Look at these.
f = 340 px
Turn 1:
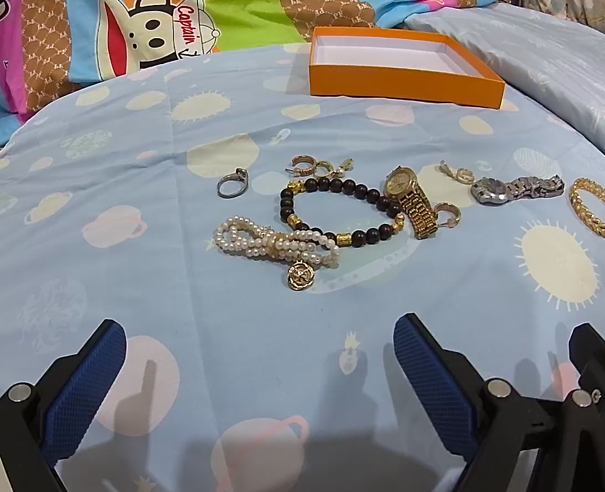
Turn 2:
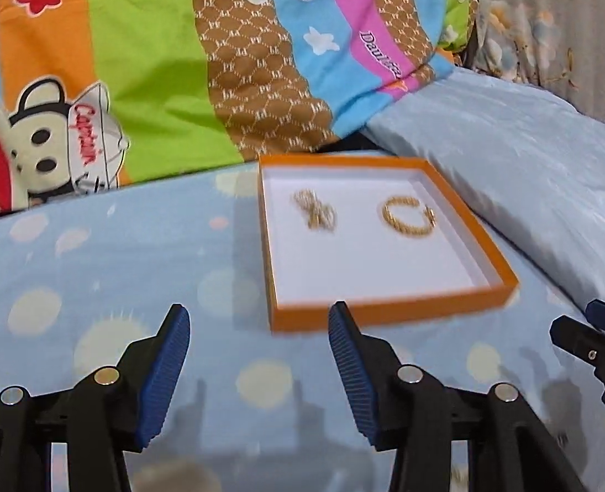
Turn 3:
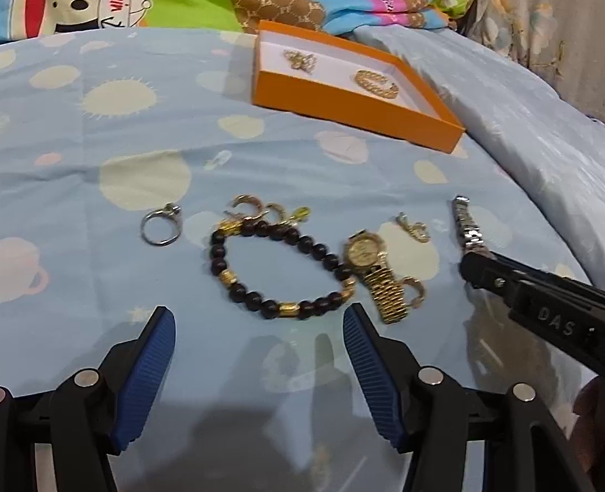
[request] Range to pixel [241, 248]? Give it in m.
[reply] 0.169 meters
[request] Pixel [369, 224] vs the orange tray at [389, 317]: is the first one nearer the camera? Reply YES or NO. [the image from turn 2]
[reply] NO
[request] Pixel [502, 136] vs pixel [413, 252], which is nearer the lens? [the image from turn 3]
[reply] pixel [413, 252]
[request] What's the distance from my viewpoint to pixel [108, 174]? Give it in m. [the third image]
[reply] 0.171 meters
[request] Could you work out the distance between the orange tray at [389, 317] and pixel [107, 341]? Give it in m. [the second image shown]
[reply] 0.200 meters
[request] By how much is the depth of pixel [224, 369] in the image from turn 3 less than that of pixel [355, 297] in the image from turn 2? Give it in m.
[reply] 0.136 meters
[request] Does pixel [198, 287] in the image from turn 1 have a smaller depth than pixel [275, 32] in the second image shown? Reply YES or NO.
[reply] YES
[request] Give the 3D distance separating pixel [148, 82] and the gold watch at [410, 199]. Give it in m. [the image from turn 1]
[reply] 0.370 meters
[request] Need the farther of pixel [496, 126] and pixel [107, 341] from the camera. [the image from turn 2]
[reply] pixel [496, 126]
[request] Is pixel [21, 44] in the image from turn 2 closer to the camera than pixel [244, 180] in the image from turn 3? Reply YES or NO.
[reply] NO
